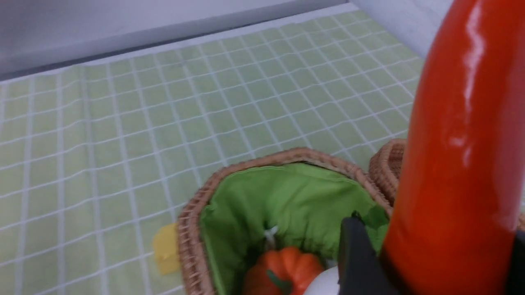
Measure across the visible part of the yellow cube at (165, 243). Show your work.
True size ≈ 4.8 cm
Edges: (164, 226), (167, 273)
Size in the image = √((167 − 164)² + (273 − 226)²) = 47 px
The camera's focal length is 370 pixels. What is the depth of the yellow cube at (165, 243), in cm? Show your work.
Depth = focal length × true size / size in the image = 370 × 4.8 / 47 = 37.8 cm
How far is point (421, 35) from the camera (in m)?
0.644
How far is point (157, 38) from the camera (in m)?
0.724
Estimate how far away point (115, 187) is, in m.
0.460
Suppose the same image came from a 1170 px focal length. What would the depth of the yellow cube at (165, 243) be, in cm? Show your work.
Depth = focal length × true size / size in the image = 1170 × 4.8 / 47 = 119.5 cm
